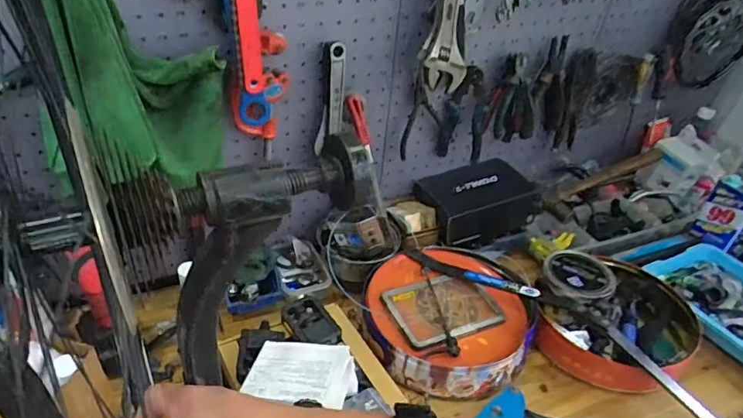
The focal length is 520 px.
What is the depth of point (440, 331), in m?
0.847
